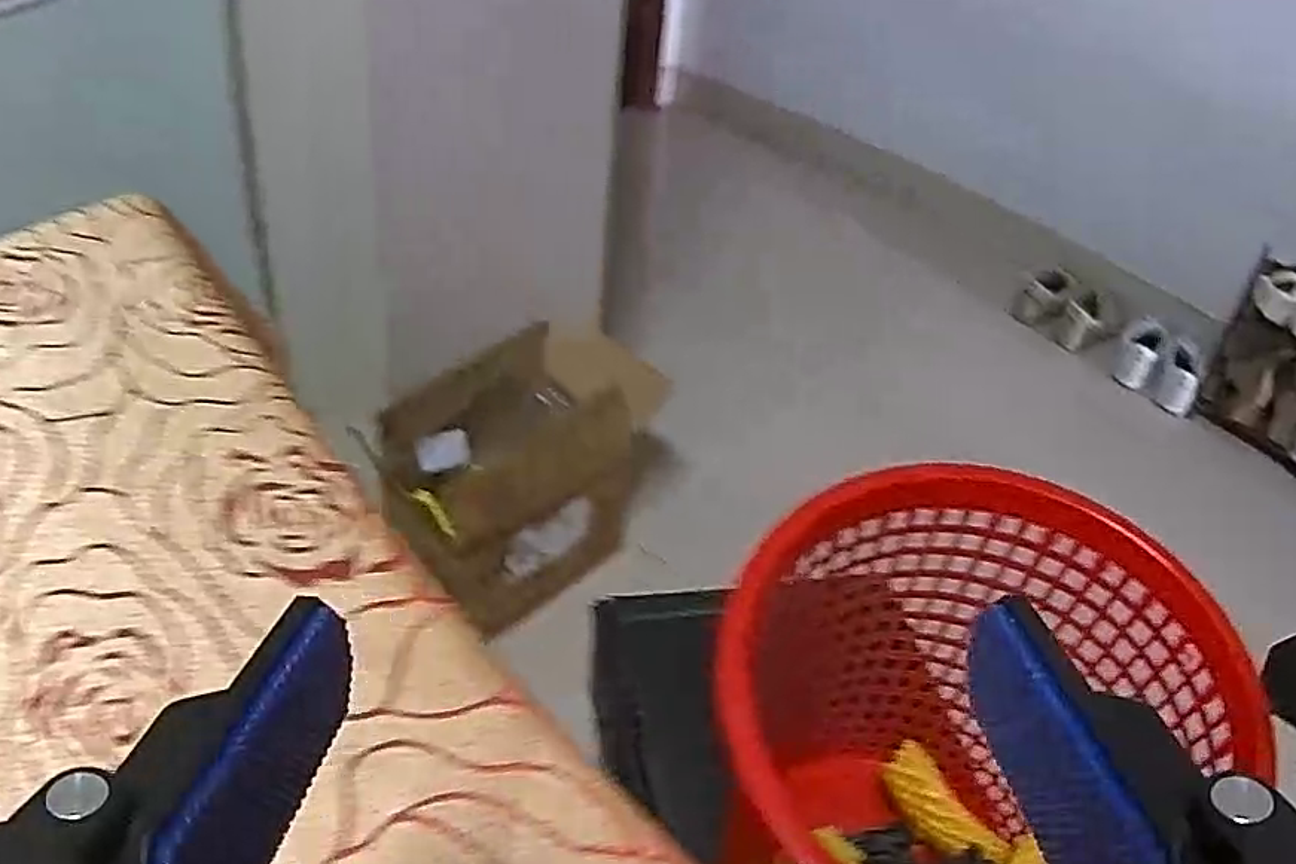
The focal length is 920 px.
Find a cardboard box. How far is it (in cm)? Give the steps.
Location: (549, 409)
Endpoints: (468, 361), (602, 558)
Size in pixels = sqrt((602 - 468)^2 + (558 - 361)^2) = 238 px
Physical size: about 29.2 cm
Distance from the camera = focal length * physical size / size in pixels = 920 * 29.2 / 238 = 112.9 cm
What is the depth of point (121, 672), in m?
0.231
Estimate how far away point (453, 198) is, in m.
0.883
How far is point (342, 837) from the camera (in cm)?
20.5
